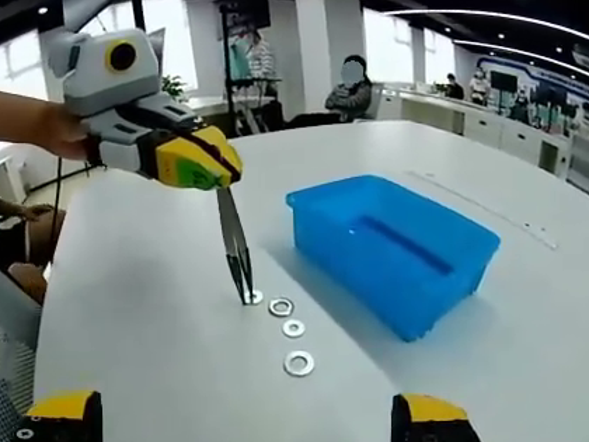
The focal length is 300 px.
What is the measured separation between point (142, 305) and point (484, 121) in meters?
2.746

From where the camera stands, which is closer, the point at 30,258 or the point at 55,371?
the point at 55,371

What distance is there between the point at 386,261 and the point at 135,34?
0.246 m

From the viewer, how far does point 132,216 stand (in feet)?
1.215

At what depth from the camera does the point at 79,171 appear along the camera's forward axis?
3408 millimetres

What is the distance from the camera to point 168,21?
10.768 feet

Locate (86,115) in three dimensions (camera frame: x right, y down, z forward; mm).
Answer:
(-150, -87, 173)

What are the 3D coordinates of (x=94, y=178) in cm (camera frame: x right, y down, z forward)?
(-45.9, -11.6, 57.6)

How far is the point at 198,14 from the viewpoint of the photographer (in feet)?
11.307

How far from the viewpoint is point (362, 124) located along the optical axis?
96.6 cm

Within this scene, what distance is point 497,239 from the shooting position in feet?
0.677

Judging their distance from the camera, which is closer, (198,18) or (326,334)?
(326,334)

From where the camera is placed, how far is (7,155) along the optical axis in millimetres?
2644

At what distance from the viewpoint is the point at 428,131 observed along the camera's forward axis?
94.3cm

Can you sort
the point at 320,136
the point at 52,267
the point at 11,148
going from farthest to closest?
the point at 11,148 > the point at 320,136 > the point at 52,267

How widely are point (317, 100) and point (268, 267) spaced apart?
4.383m

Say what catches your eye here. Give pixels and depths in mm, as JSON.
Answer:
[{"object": "container", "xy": [397, 250], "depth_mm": 281}, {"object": "tweezers", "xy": [236, 250], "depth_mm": 193}, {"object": "washer", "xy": [254, 298], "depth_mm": 225}]

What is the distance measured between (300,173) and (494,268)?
0.331 meters
